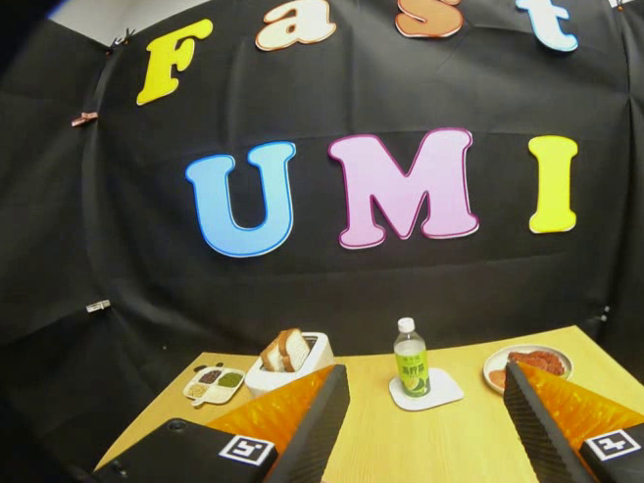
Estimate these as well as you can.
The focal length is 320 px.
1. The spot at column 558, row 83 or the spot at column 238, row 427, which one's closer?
spot at column 238, row 427
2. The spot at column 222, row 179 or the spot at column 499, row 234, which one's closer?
spot at column 499, row 234
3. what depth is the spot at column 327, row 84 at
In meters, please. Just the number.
0.743
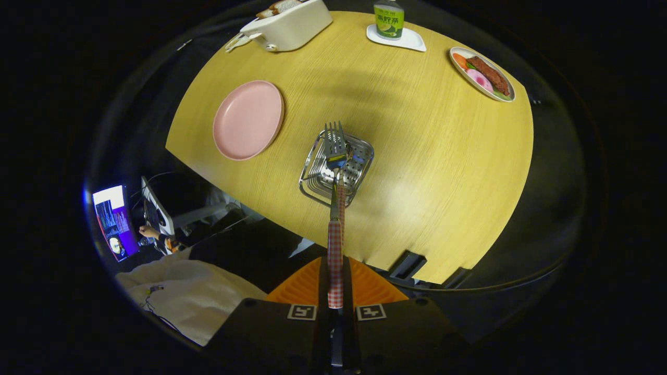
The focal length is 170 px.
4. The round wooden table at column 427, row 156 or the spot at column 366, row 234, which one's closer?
round wooden table at column 427, row 156
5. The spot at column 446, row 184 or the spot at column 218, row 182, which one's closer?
spot at column 446, row 184
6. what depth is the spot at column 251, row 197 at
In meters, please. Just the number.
0.361
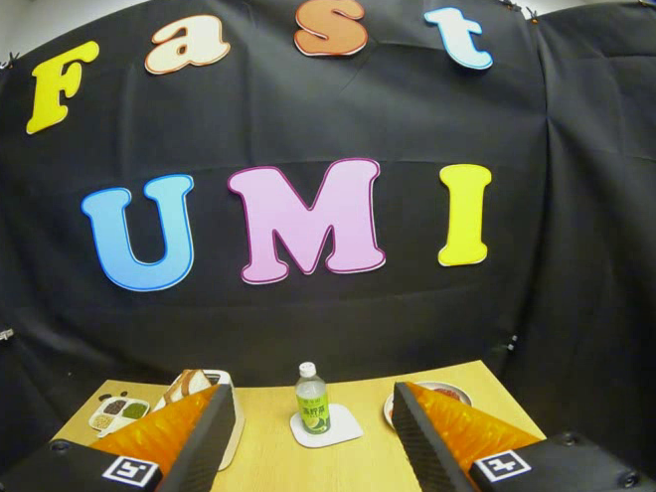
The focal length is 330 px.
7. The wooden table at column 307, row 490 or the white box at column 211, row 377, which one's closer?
wooden table
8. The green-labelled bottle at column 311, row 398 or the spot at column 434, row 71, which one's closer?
green-labelled bottle at column 311, row 398
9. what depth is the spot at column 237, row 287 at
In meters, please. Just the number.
0.790
